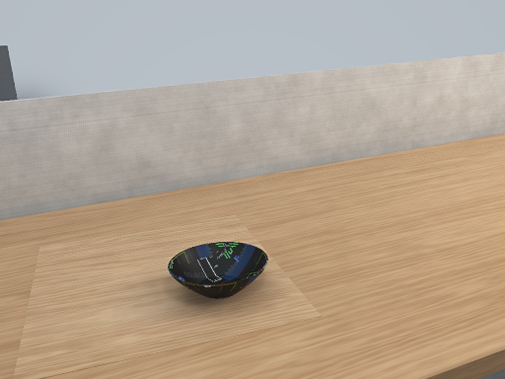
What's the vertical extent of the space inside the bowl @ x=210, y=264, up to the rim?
approx. 36 millimeters
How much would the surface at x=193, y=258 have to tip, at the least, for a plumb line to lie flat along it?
approx. 41°
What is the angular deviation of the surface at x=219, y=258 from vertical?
approx. 45°
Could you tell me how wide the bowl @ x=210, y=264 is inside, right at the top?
approx. 130 millimeters
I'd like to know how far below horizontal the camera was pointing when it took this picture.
approx. 17°
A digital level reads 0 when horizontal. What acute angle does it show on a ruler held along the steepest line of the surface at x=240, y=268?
approx. 41°
